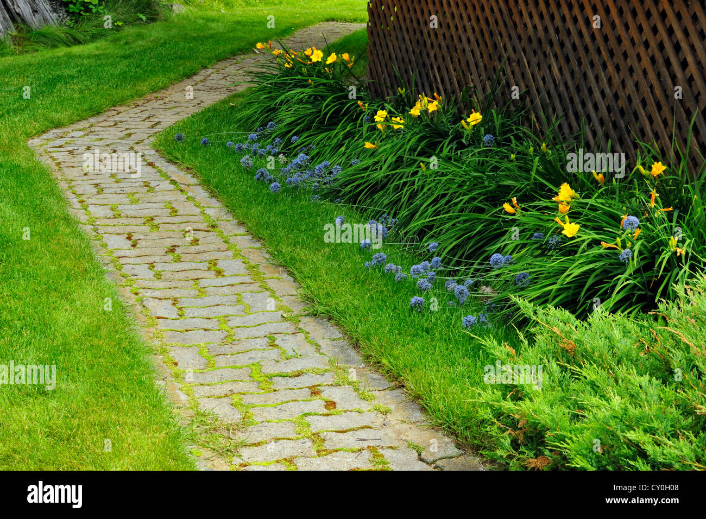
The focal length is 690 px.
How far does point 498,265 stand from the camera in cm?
431

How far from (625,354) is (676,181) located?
7.05 feet

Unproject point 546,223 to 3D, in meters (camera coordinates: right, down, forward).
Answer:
(1.22, -0.22, 4.34)

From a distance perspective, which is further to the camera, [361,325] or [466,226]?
[466,226]

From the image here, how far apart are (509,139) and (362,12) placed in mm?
12865

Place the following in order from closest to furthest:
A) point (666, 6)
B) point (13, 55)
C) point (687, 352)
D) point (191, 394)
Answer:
point (687, 352) < point (191, 394) < point (666, 6) < point (13, 55)

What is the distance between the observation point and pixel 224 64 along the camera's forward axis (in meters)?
11.4

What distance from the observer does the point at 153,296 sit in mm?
4582

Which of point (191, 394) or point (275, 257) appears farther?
point (275, 257)

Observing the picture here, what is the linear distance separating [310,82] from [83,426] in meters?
5.47

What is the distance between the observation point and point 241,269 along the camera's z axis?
5023 millimetres

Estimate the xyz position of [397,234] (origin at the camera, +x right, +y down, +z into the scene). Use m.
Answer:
(0.35, -0.20, 5.42)

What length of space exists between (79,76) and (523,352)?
29.3ft

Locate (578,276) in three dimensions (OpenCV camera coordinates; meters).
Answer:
(1.32, 0.10, 4.05)

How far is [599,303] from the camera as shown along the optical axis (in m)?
3.84

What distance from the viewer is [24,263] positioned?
4617 mm

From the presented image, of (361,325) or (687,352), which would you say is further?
(361,325)

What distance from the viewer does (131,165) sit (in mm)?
7016

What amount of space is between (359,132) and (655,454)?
16.4 ft

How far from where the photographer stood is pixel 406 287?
14.8 ft

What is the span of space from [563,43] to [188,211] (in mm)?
3429

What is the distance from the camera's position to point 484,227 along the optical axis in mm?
4859

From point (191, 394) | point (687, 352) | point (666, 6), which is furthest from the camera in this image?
point (666, 6)
